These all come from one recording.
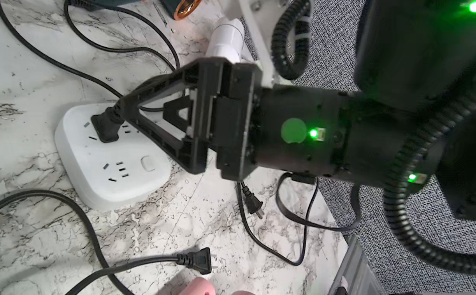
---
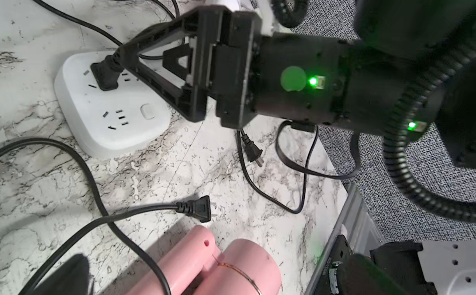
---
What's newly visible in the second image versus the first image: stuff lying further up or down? down
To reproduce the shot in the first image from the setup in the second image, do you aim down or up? up
